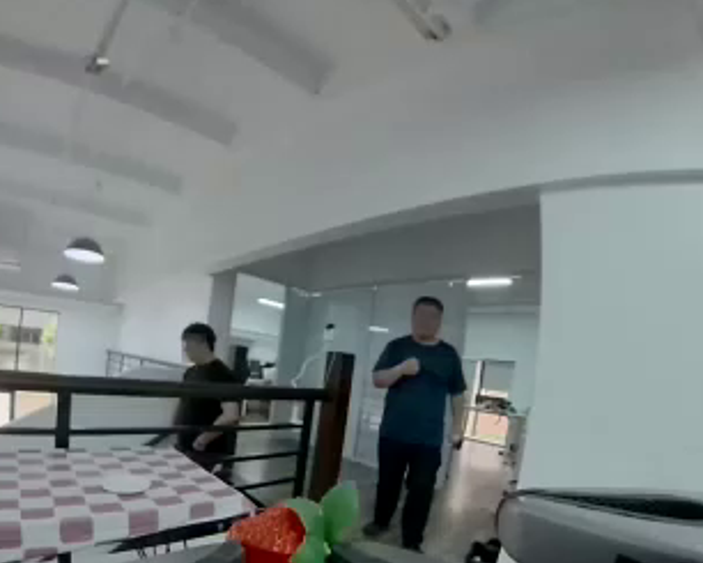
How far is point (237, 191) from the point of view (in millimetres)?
3725

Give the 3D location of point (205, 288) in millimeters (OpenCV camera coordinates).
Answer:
(-1782, 32, 4085)

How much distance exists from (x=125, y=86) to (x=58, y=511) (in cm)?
381.6

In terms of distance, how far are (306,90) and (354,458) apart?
160.91 inches

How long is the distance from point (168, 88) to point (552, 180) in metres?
3.371

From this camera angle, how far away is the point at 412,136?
237.8 centimetres

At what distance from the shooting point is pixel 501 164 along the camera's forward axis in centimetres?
191.5

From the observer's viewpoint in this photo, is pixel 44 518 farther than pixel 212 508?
No

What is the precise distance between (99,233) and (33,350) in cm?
249.9

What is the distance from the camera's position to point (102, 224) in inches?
202.22

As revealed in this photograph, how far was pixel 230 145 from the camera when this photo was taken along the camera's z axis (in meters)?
3.923

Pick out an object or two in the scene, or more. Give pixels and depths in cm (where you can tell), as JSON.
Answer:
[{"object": "plate", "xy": [120, 486], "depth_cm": 72.9}, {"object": "red strawberry", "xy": [272, 561]}]

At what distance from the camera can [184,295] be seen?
14.395ft

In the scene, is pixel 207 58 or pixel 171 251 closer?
pixel 207 58

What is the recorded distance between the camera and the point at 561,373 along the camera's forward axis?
4.753 ft

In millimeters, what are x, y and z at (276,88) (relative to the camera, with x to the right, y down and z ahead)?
(-632, -1849, 3197)

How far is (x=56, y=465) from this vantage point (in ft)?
2.453

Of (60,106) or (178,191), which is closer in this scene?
(60,106)
